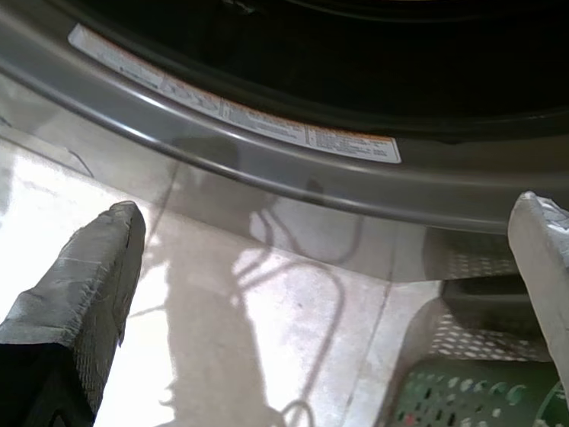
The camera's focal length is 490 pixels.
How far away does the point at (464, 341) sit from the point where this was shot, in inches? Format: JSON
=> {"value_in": 25.2}
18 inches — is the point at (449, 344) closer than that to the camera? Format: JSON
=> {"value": false}
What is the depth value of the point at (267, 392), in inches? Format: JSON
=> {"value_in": 25.5}
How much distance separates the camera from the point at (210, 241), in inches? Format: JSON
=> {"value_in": 26.4}
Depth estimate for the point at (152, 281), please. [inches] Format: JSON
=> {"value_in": 25.2}
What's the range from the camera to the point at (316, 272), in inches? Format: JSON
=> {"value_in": 26.3}
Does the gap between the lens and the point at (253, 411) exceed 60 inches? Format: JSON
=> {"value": false}
